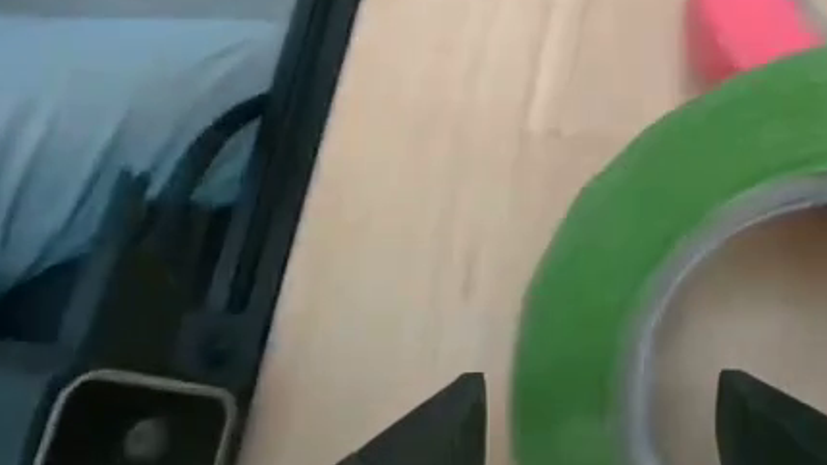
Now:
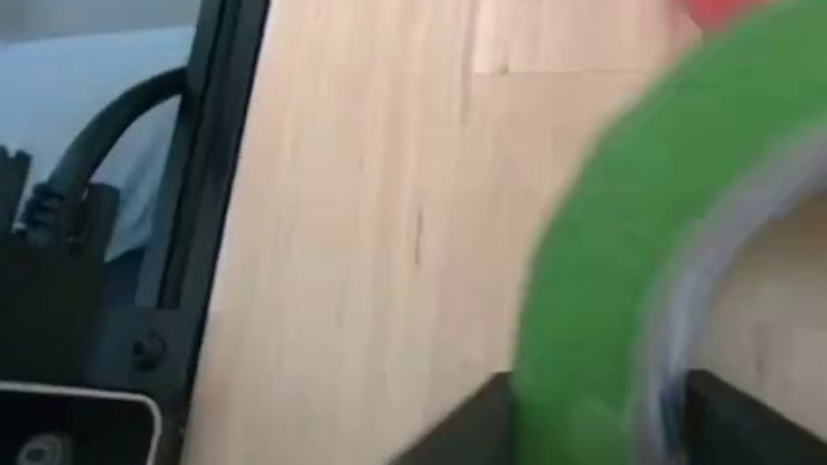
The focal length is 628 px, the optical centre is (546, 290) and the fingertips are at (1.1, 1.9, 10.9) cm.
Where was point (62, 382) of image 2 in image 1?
[159, 374]
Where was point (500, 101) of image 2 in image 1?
[549, 158]
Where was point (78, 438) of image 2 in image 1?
[168, 426]
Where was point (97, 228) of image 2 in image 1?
[191, 241]
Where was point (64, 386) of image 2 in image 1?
[162, 378]
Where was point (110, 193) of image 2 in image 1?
[204, 209]
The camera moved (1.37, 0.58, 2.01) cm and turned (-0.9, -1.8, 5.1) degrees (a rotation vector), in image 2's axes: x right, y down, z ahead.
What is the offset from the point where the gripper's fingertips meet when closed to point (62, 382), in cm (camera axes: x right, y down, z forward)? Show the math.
In image 1: (159, 374)
Lens distortion: small
With the camera's turn undone = (159, 374) rotated by (0.9, 1.8, -5.1) degrees = (195, 395)
Disparity in x = 195 - 62 = 133 px
Pixels from centre = 195 - 546 = -351 px
Depth = (focal length * move right - pixels from centre * move ahead) / disparity = (628 * 1.37 - (-351) * 2.01) / 133 = (860.36 - (-705.51)) / 133 = 1565.87 / 133 = 11.8 cm
Right of the camera = (x - centre x) * depth / focal length = (62 - 546) * 11.8 / 628 = -9.1 cm
Down from the camera = (y - centre y) * depth / focal length = (382 - 290) * 11.8 / 628 = 1.7 cm
From the fingertips = (right, down, depth) - fingertips = (-9.1, 1.7, 11.8) - (1.1, 1.9, 10.9) = (-10.2, -0.2, 0.9) cm
Is that point where the fingertips would close? no
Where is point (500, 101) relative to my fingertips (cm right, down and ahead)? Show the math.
In image 1: (549, 158)
Lens distortion: small
With the camera's turn undone = (549, 158) rotated by (0.9, 1.8, -5.1) degrees = (557, 147)
Disparity in x = 557 - 500 = 57 px
Pixels from centre = 557 - 546 = 11 px
Depth = (focal length * move right - pixels from centre * move ahead) / disparity = (628 * 1.37 - 11 * 2.01) / 57 = (860.36 - 22.11) / 57 = 838.25 / 57 = 14.7 cm
Right of the camera = (x - centre x) * depth / focal length = (500 - 546) * 14.7 / 628 = -1.1 cm
Down from the camera = (y - centre y) * depth / focal length = (101 - 290) * 14.7 / 628 = -4.4 cm
From the fingertips = (right, down, depth) - fingertips = (-1.1, -4.4, 14.7) - (1.1, 1.9, 10.9) = (-2.2, -6.3, 3.8) cm
Is that point where the fingertips would close? no
